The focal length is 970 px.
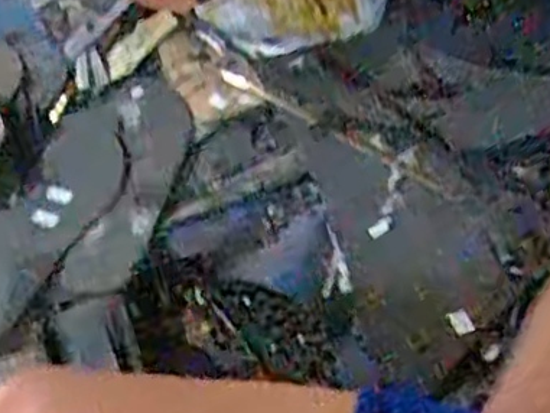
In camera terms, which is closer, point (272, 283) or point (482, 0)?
point (272, 283)

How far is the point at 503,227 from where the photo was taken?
0.77 meters

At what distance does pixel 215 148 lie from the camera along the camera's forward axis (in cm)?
89.1

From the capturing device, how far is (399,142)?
86.3 centimetres

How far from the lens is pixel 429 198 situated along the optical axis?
2.678 ft

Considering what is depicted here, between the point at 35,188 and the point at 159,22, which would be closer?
the point at 35,188

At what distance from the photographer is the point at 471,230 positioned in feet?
2.56

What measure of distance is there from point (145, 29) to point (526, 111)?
0.38 m

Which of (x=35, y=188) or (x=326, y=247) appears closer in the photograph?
(x=326, y=247)

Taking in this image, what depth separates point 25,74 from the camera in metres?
0.97

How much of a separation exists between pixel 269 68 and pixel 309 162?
0.442 ft

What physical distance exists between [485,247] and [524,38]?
243mm

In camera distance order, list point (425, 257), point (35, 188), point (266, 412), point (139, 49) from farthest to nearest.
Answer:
1. point (139, 49)
2. point (35, 188)
3. point (425, 257)
4. point (266, 412)

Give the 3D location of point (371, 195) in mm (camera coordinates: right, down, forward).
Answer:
(81, -9, 822)

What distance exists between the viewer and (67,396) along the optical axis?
520 millimetres

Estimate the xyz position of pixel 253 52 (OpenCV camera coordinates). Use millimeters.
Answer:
(-22, -151, 966)

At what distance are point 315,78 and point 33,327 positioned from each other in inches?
13.80

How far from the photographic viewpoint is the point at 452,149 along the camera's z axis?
0.83 m

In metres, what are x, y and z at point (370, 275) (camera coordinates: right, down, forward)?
(0.076, 0.055, 0.774)

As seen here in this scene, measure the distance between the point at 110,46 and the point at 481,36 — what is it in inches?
14.31

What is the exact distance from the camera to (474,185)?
808mm

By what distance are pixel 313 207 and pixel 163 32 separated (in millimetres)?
270

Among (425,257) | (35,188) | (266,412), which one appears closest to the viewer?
(266,412)
